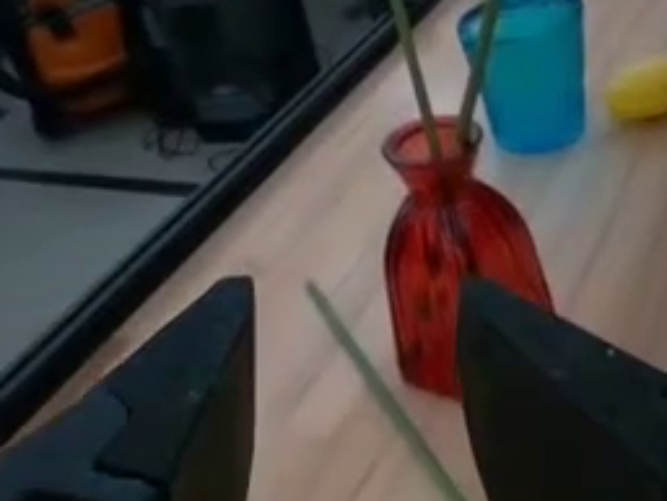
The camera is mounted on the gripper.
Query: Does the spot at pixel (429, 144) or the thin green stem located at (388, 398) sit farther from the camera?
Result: the thin green stem located at (388, 398)
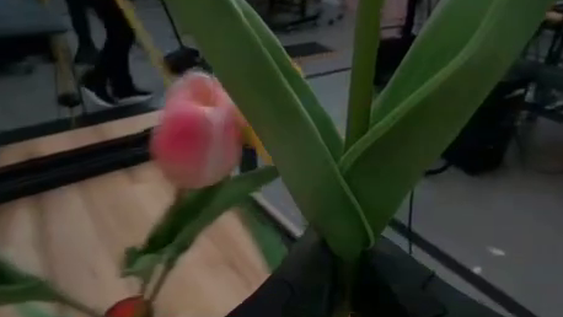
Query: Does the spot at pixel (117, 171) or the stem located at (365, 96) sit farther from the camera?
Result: the spot at pixel (117, 171)
